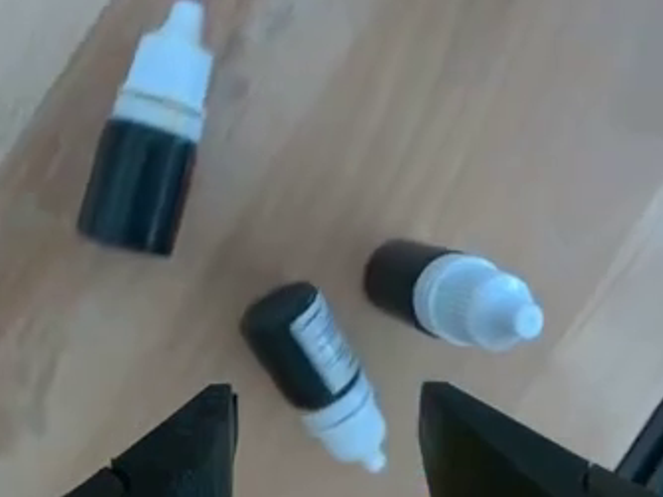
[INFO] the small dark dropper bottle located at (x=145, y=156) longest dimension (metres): 0.048
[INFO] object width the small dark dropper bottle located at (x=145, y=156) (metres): 0.016
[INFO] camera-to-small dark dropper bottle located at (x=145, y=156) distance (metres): 0.119
